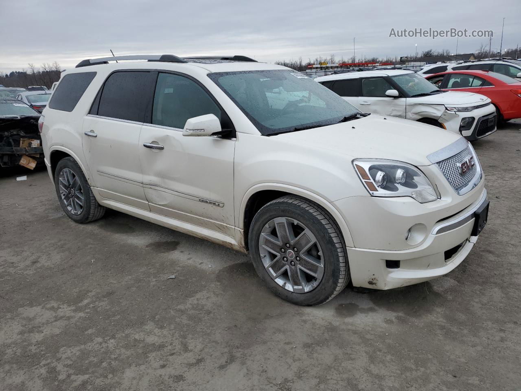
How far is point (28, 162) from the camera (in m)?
8.102
